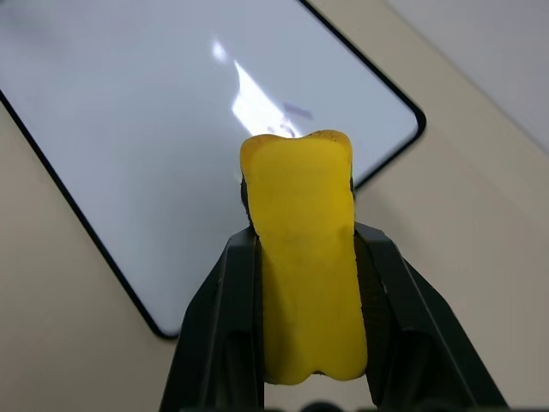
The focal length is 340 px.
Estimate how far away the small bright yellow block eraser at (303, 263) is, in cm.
8.4
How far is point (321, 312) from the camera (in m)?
0.08
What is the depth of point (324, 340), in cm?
7.6
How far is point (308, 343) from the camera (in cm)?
7.6
